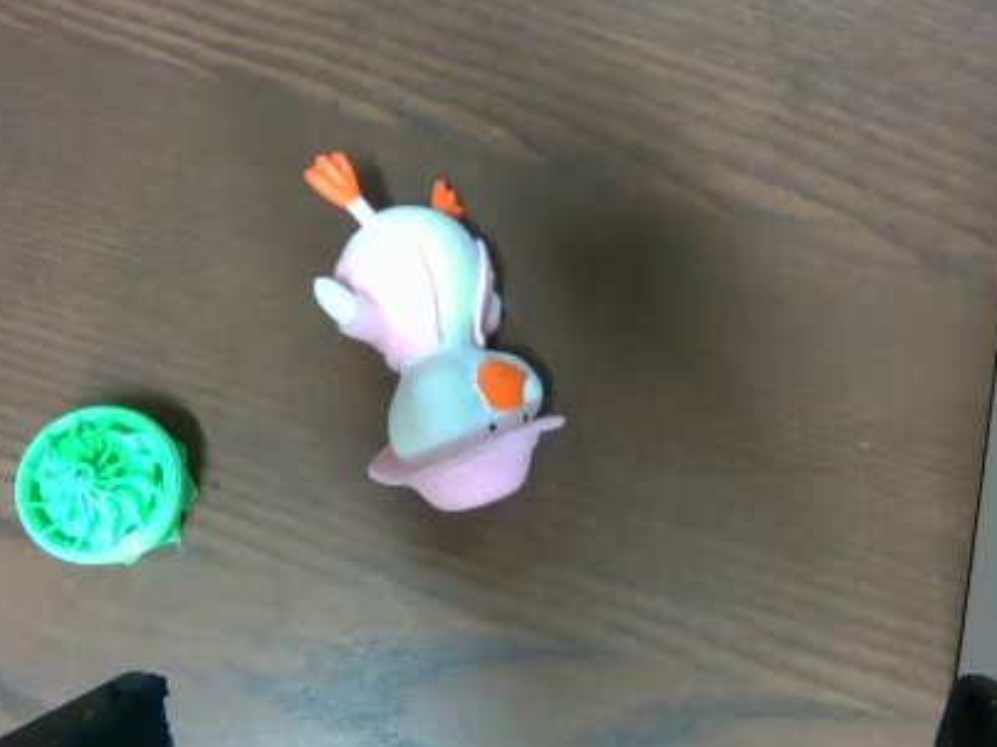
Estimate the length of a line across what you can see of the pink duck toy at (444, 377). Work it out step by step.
Real size ≈ 10.1 cm
Edge pixels: (393, 209), (483, 502)
Apparent size = √((483 − 393)² + (502 − 209)²) = 307 px
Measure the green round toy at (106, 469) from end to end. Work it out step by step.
Real size ≈ 5.1 cm
Edge pixels: (106, 406), (106, 562)
Apparent size = 562 − 406 = 156 px
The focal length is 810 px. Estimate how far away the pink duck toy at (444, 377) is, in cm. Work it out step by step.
Depth = focal length × real size / apparent size = 810 × 10.1 / 307 = 26.6 cm
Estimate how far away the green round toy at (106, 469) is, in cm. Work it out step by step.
Depth = focal length × real size / apparent size = 810 × 5.1 / 156 = 26.5 cm
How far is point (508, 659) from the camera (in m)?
0.285
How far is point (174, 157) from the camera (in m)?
0.313
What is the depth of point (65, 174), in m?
0.307
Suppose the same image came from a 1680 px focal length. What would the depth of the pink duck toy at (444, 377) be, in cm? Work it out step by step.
Depth = focal length × real size / apparent size = 1680 × 10.1 / 307 = 55.3 cm
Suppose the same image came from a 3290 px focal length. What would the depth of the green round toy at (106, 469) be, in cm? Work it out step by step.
Depth = focal length × real size / apparent size = 3290 × 5.1 / 156 = 107.6 cm
